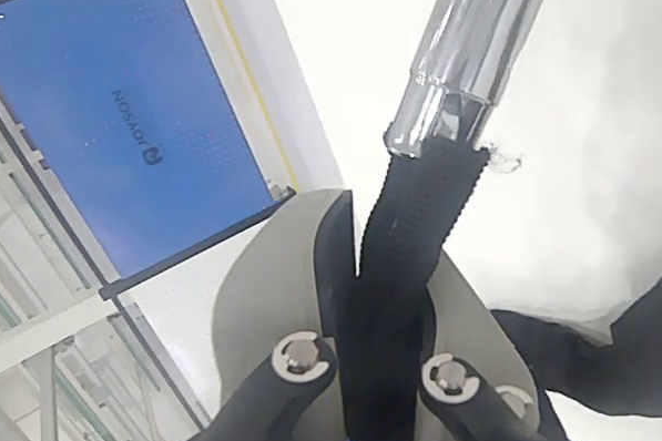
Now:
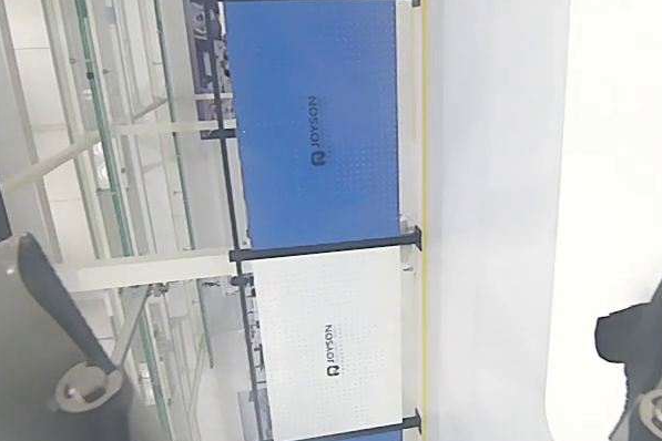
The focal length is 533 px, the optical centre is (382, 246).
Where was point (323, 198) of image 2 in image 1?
[180, 195]
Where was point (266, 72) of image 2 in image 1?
[53, 81]
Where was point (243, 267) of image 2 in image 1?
[122, 301]
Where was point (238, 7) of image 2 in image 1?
out of view
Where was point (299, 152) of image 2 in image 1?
[132, 155]
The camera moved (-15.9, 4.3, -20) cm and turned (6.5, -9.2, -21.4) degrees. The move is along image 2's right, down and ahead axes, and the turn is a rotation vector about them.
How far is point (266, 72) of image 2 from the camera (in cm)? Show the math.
Same point in image 1: (53, 81)
Lens distortion: too large to triangulate
Estimated depth ~ 285.2 cm
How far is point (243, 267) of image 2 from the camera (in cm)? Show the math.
Same point in image 1: (122, 301)
Lens distortion: small
Corrected for the turn = (122, 301) rotated by (-6.5, 9.2, 21.4) degrees = (205, 278)
Parallax in x = 205 - 243 = -38 px
Pixels from centre = 205 - 382 = -177 px
Depth = (focal length * move right - pixels from centre * move ahead) / parallax = (533 * (-15.9) - (-177) * (-20)) / (-38) = (-8474.7 - 3540) / (-38) = -12014.7 / (-38) = 316.2 cm
